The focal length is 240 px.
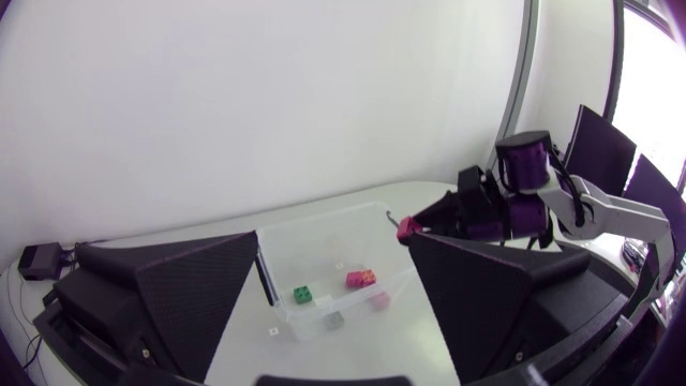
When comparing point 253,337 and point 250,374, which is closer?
point 250,374

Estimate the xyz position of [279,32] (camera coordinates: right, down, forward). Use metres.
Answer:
(-0.128, -0.338, 0.498)

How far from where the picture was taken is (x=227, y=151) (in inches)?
23.19

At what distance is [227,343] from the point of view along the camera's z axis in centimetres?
36.0

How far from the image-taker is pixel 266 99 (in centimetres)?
57.2

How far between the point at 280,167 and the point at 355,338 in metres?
0.490

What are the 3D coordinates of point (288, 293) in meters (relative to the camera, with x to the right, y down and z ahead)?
(-0.098, 0.262, 0.488)

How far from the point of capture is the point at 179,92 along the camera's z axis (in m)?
0.458

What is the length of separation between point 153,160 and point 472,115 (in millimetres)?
1268

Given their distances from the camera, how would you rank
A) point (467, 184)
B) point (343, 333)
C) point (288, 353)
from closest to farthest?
point (467, 184) < point (288, 353) < point (343, 333)

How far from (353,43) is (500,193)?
54.4 centimetres

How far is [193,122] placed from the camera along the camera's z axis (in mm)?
509

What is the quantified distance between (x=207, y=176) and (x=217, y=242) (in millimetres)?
601

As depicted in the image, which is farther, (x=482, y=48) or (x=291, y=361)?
(x=482, y=48)

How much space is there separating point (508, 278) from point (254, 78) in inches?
23.49

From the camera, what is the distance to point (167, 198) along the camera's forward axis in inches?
22.03

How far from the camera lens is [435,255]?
0.083 metres

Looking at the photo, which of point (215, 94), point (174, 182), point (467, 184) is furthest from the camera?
point (174, 182)

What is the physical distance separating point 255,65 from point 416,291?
2.176ft

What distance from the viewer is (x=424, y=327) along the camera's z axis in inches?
16.77

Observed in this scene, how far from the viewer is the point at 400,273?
0.355 metres

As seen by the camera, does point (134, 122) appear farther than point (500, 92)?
No

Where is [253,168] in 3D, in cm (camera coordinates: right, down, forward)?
(-22.1, -1.7, 65.0)
